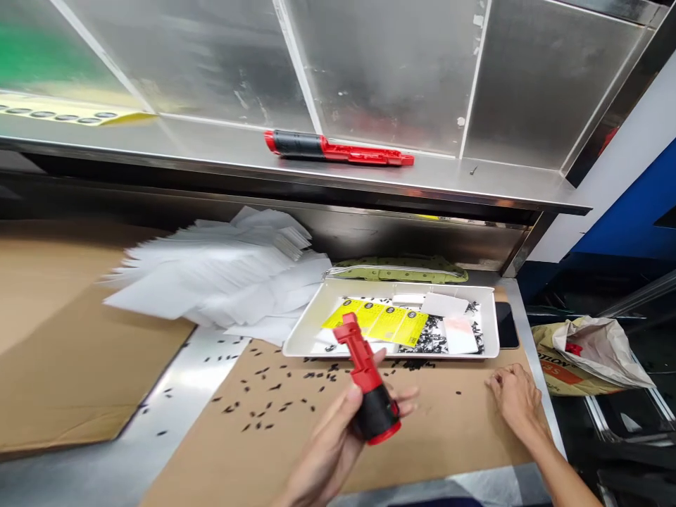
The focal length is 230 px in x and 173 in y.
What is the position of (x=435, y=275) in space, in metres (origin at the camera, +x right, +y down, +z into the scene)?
(0.190, 0.066, 0.494)

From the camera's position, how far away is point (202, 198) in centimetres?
68.1

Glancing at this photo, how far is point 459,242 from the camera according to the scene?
554 millimetres

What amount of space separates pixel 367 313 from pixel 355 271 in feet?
0.432

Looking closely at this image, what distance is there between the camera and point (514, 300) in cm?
48.9

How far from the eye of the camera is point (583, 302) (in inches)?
35.57

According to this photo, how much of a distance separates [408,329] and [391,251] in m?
0.276

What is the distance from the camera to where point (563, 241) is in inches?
15.86

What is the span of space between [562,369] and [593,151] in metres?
0.971

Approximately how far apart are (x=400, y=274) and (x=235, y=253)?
10.95 inches

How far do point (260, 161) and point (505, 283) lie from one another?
60.1 centimetres

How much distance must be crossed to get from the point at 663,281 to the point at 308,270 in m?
0.988

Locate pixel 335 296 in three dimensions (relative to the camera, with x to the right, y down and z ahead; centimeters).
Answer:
(-0.7, 13.8, 65.0)

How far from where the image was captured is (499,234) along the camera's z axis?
469 mm

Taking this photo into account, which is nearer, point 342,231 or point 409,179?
point 409,179

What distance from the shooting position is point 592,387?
53.0 centimetres

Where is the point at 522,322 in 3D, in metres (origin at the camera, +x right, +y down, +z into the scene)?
(0.401, 0.231, 0.440)

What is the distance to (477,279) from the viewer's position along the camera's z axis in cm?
59.6

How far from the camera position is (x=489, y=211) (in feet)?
1.523

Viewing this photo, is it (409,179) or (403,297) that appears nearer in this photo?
(409,179)

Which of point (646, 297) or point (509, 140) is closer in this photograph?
point (509, 140)
